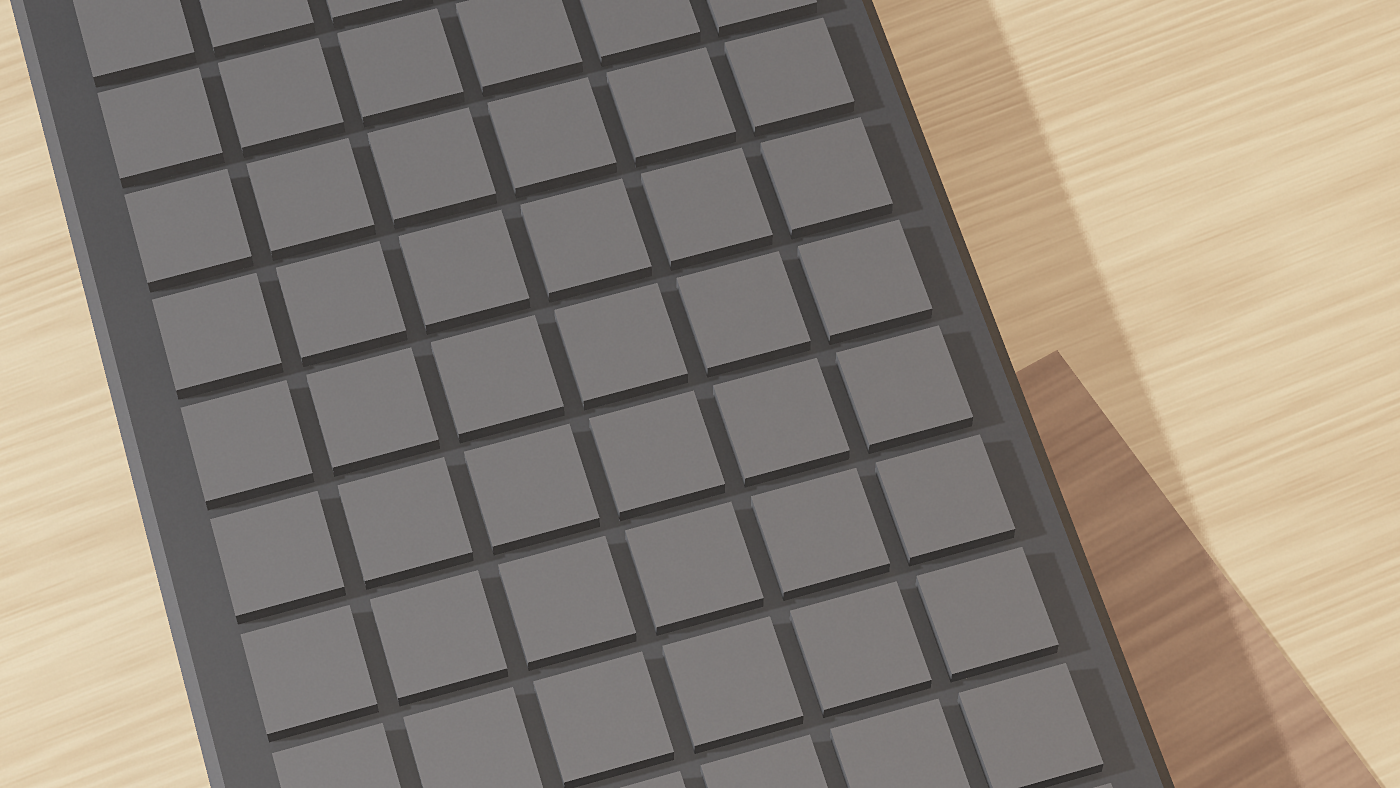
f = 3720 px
(1) Looking at this photo, what's the depth of the surface at column 271, row 414?
Solution: The camera is 54.6 centimeters from the surface at column 271, row 414.
(2) Looking at this photo, what's the depth of the surface at column 1075, row 732?
Solution: The camera is 52.2 centimeters from the surface at column 1075, row 732.
(3) Looking at this photo, what's the depth of the surface at column 703, row 362?
Solution: The camera is 55.2 centimeters from the surface at column 703, row 362.
(4) Looking at this photo, what's the depth of the surface at column 1153, row 767?
Solution: The camera is 52.3 centimeters from the surface at column 1153, row 767.
(5) Looking at this photo, what's the depth of the surface at column 455, row 430?
Solution: The camera is 54.8 centimeters from the surface at column 455, row 430.
(6) Looking at this photo, what's the depth of the surface at column 830, row 747?
Solution: The camera is 52.4 centimeters from the surface at column 830, row 747.
(7) distance camera the surface at column 1095, row 760
Solution: I'd say 52.0 centimeters.
(8) Estimate the true distance between the surface at column 703, row 362 and the surface at column 1095, row 760.
Solution: About 8.4 centimeters, straight-line.
